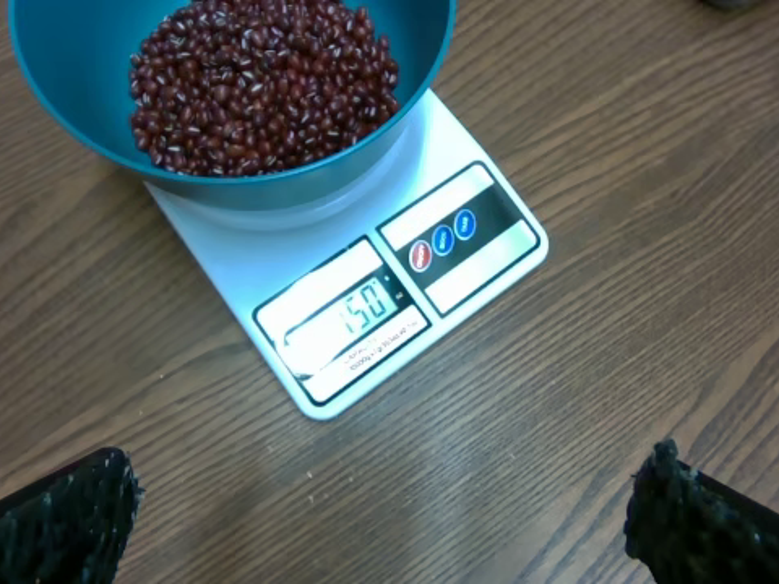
Input: Along the approach direction, how far must the gripper still advance to reach the blue bowl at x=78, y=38 (mm)? Use a full sentence.
Output: The approach depth from the fingertips to the blue bowl is about 173 mm.
Input: Lining up with the blue bowl — what's the left/right and up/down move for the gripper (mm)? Use a full sentence.
Output: In the plane normal to the approach direction, the tool must move to align with the blue bowl by 132 mm left and 72 mm up.
Input: Relative to the hand, does the white scale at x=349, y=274 fall on the left or right? Use a full sentence.
Output: For alignment with the white scale, the direction of travel is left.
